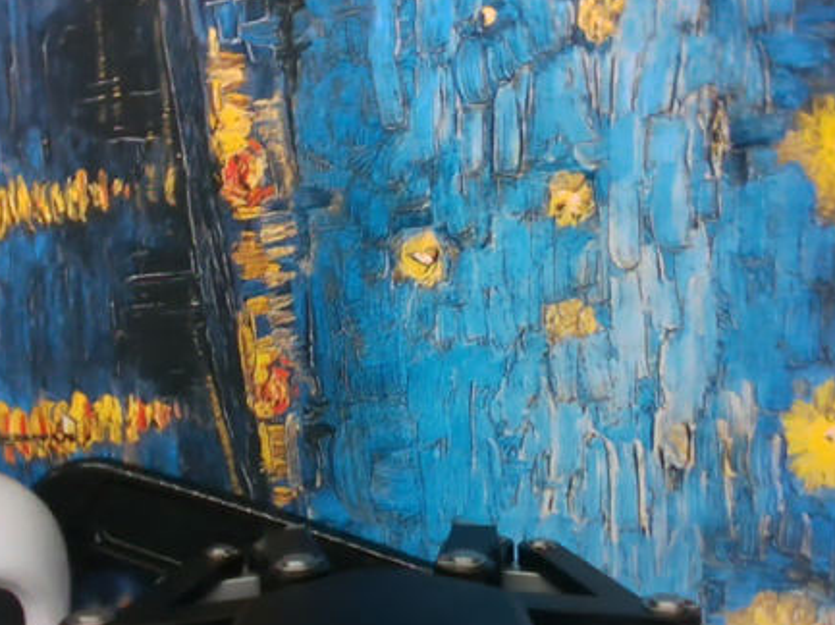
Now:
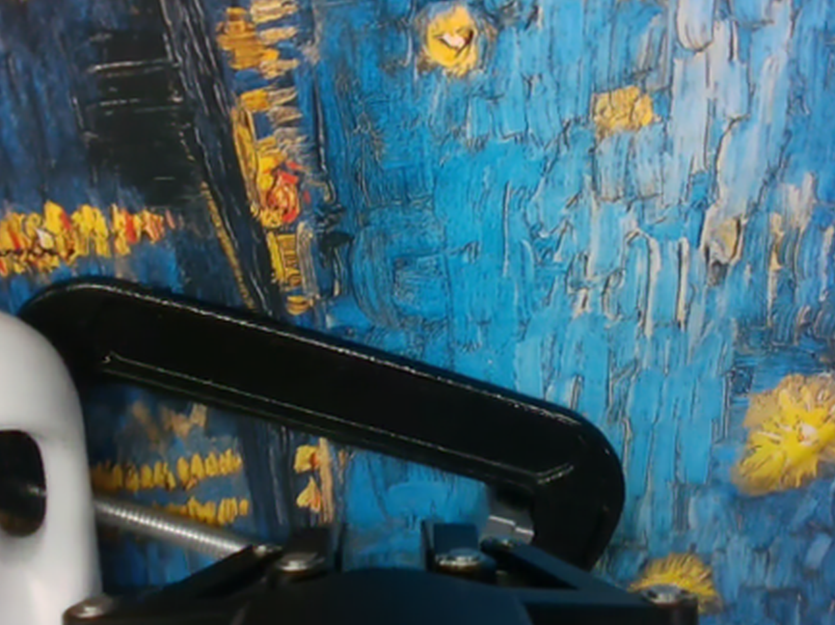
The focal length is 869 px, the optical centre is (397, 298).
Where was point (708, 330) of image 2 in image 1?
[674, 539]
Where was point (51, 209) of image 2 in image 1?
[77, 397]
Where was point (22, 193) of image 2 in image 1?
[55, 383]
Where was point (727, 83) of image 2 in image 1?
[659, 298]
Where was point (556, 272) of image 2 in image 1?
[521, 471]
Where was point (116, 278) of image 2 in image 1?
[121, 462]
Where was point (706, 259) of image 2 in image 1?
[661, 463]
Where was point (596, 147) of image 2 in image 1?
[549, 352]
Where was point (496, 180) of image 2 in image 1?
[462, 379]
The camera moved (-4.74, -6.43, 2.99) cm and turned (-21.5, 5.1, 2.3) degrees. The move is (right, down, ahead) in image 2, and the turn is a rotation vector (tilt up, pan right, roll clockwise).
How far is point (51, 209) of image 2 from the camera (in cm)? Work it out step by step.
Same point in image 1: (77, 397)
Lens distortion: small
With the camera's turn undone = (77, 397) rotated by (21.5, -5.1, -2.3) degrees = (-27, 78)
Parallax in y = 78 - 209 = -131 px
Pixels from centre = 78 - 298 = -220 px
Depth = (focal length * move down - pixels from centre * move ahead) / parallax = (869 * (-6.43) - (-220) * 2.99) / (-131) = (-5587.67 - (-657.8)) / (-131) = -4929.87 / (-131) = 37.6 cm
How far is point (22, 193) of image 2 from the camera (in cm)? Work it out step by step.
Same point in image 1: (55, 383)
Lens distortion: small
With the camera's turn undone = (55, 383) rotated by (21.5, -5.1, -2.3) degrees = (-54, 63)
Parallax in y = 63 - 193 = -130 px
Pixels from centre = 63 - 298 = -235 px
Depth = (focal length * move down - pixels from centre * move ahead) / parallax = (869 * (-6.43) - (-235) * 2.99) / (-130) = (-5587.67 - (-702.65)) / (-130) = -4885.02 / (-130) = 37.6 cm
